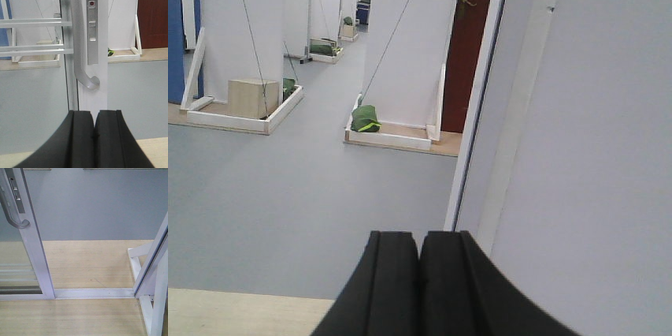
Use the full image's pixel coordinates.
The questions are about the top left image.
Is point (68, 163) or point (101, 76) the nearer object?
point (68, 163)

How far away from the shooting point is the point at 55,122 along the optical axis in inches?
24.13

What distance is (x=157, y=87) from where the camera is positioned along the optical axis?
2.086m

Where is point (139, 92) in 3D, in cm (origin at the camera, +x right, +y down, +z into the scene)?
(55.5, 9.1, 201.5)

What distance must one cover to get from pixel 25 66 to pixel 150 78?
199.3cm

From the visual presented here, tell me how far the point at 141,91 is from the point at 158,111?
0.371m

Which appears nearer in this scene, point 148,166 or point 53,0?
point 148,166

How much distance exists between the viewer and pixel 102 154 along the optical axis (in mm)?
78

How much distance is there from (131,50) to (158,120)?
1.821 metres

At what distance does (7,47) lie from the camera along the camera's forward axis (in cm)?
50.1

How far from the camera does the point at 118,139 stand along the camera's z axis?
86mm

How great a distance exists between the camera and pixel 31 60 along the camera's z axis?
1.695 feet

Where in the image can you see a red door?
[165, 14]

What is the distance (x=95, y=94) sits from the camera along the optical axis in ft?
1.837

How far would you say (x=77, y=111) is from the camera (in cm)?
10.9

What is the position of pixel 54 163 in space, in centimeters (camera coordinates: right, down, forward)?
(-1.0, 2.7, 7.2)

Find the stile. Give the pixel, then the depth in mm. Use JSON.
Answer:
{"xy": [100, 44], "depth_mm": 494}

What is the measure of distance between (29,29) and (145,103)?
60.76 inches

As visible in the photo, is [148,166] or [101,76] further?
[101,76]
